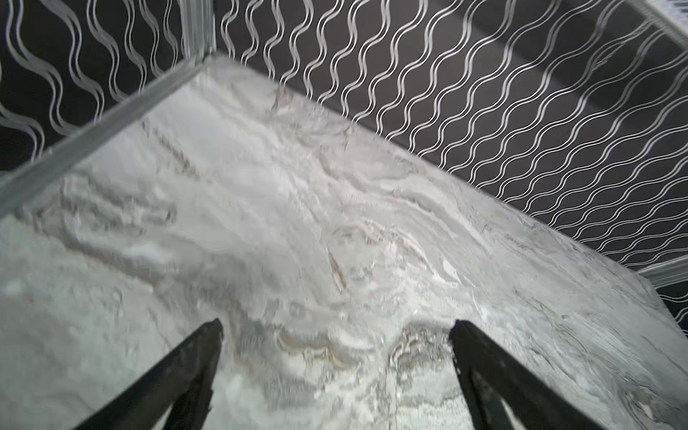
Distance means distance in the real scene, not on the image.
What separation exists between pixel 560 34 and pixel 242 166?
510 millimetres

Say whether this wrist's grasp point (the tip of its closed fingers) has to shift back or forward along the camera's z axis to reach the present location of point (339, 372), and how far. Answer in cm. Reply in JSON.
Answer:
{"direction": "forward", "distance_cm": 13.7}

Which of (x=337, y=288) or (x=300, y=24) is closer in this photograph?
(x=337, y=288)

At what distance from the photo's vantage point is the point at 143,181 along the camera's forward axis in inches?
10.16

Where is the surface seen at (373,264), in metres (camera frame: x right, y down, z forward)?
(0.047, 0.077, 0.315)

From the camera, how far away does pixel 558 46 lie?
1.238 ft

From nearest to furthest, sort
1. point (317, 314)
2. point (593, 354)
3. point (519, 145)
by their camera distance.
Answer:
point (317, 314)
point (593, 354)
point (519, 145)

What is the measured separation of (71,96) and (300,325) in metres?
0.360

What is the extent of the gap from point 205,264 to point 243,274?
0.036 meters

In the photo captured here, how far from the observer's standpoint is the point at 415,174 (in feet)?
1.523

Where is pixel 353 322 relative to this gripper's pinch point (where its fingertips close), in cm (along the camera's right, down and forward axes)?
(1.7, 7.3, 16.9)

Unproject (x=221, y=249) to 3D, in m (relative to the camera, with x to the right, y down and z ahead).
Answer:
(-0.122, 0.047, 0.252)

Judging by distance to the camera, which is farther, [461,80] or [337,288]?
[461,80]

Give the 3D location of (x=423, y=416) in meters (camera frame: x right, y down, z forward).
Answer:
(0.085, 0.200, 0.239)

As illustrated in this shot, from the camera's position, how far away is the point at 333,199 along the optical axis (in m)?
0.349

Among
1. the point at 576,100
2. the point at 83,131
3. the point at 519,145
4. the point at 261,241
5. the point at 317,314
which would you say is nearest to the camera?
the point at 317,314

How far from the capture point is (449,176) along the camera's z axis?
1.679 feet

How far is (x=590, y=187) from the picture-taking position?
520mm

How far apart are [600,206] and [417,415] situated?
631 mm

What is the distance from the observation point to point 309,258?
0.284 metres

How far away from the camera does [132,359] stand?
18.3 cm

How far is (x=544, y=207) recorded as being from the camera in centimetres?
57.4

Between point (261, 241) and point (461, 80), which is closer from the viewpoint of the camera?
point (261, 241)

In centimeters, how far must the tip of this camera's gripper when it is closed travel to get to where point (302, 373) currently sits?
16.1

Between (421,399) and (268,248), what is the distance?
21.8 cm

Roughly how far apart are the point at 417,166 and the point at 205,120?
1.245ft

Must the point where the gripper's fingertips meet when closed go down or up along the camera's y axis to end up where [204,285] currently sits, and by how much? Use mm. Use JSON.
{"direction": "down", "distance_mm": 24}
